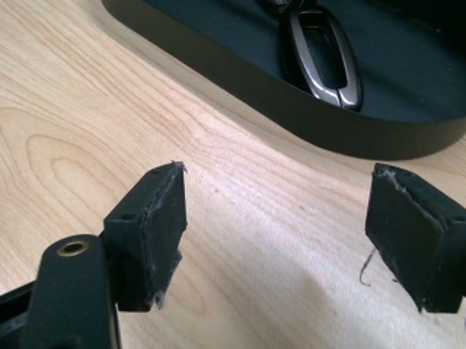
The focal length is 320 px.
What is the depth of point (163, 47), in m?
0.200
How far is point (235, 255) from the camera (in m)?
0.135
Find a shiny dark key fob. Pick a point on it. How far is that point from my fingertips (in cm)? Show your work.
Where the fingertips would meet: pixel (276, 198), depth: about 11.2 cm
Shiny dark key fob: pixel (319, 57), depth: about 19.1 cm
Forward = object depth - fingertip depth = 19.1 - 11.2 = 7.9 cm
Right of the fingertips: about 3.3 cm
Down from the fingertips: about -8.0 cm
Distance = sqrt(forward^2 + right^2 + down^2) = sqrt(7.9^2 + 3.3^2 + (-8.0)^2) = 11.7 cm
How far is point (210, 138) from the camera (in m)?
0.167
